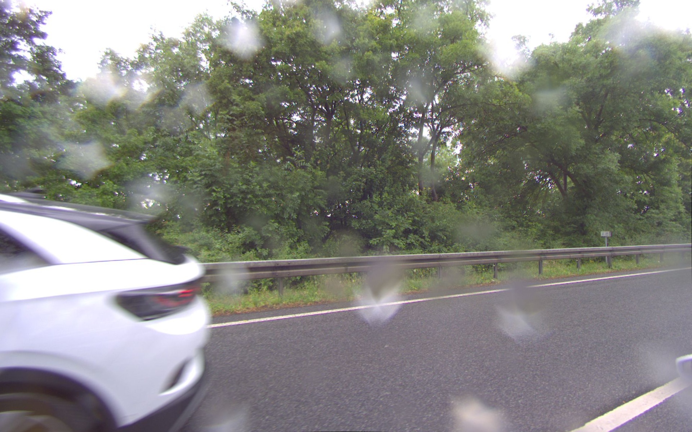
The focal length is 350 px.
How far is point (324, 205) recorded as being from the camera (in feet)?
33.3

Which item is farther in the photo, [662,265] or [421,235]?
[662,265]

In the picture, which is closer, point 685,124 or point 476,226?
point 476,226

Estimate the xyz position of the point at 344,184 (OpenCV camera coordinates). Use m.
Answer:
(-0.11, -0.95, 10.45)

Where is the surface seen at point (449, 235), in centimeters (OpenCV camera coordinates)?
(335, 55, 1175)

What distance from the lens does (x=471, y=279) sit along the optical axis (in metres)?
9.15

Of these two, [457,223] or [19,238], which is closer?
[19,238]

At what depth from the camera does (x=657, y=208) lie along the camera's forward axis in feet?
70.9

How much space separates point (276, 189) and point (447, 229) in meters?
5.58

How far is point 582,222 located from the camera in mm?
17484

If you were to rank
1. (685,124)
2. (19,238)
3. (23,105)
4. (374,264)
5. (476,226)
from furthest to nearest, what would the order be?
(685,124)
(476,226)
(23,105)
(374,264)
(19,238)

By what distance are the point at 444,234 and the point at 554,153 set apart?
8.14 m

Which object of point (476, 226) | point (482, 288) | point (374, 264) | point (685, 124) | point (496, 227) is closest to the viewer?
point (374, 264)

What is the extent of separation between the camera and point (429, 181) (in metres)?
14.4

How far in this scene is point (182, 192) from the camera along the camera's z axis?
9775mm

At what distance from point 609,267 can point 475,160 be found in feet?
25.8

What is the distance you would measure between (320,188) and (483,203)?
7.40 meters

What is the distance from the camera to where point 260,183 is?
8987mm

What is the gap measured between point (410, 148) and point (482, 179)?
3.84 meters

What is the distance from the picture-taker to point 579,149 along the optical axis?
51.0 ft

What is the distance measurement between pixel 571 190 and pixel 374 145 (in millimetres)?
11672

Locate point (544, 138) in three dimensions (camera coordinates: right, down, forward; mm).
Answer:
(7506, -2971, 13592)

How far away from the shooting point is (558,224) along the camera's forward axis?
16.6m
